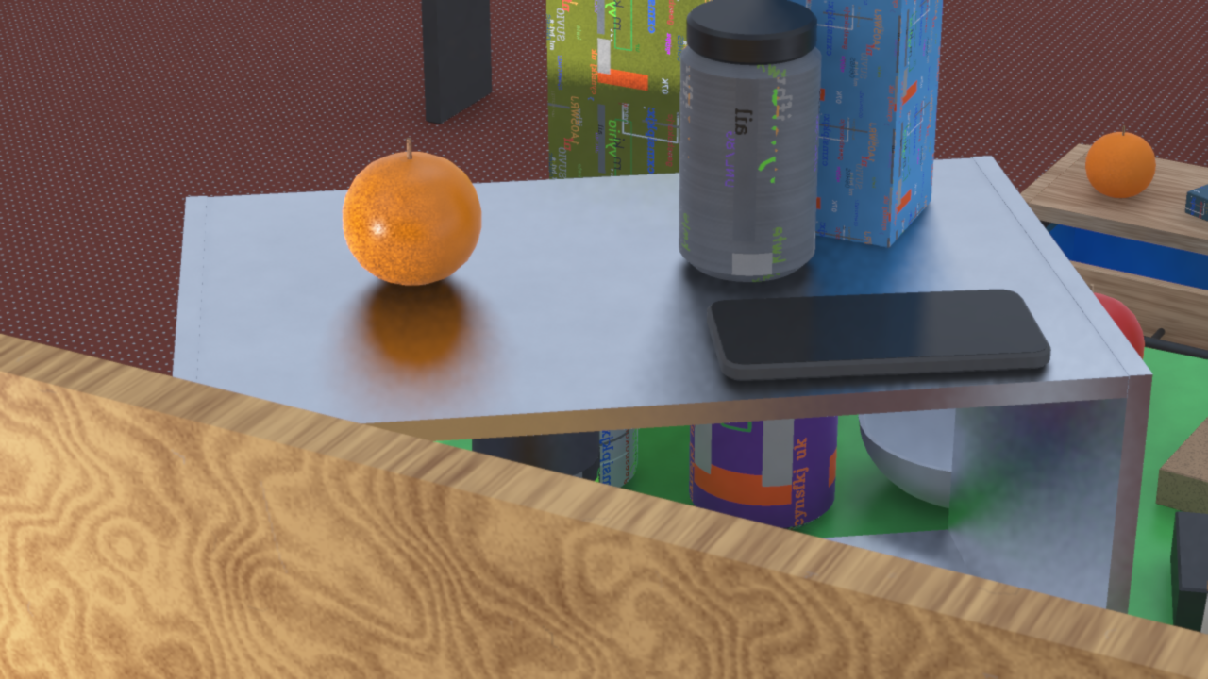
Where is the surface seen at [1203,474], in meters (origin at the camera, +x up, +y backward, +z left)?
(-0.081, -1.452, -0.358)

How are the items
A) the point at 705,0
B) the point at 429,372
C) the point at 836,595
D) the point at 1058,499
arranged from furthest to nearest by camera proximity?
the point at 705,0
the point at 1058,499
the point at 429,372
the point at 836,595

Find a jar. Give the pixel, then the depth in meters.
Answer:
[748, 139], 1.138 meters

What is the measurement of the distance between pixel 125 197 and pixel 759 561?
12.320 feet

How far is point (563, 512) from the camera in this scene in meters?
0.64

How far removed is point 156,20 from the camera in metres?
5.14

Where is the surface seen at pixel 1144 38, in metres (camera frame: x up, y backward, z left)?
(0.620, -5.006, -1.111)

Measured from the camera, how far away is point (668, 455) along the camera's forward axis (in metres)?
1.53

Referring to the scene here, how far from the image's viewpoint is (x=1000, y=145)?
14.630 ft

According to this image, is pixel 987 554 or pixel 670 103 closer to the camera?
pixel 987 554

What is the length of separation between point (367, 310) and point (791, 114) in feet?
0.72

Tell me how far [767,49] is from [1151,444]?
536 millimetres

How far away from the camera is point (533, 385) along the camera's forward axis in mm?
1078

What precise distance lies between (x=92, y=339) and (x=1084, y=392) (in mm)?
2833

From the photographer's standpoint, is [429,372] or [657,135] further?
[657,135]

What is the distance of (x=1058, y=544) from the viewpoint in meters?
1.21

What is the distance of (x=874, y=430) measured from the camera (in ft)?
4.93

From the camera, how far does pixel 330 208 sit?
49.67 inches
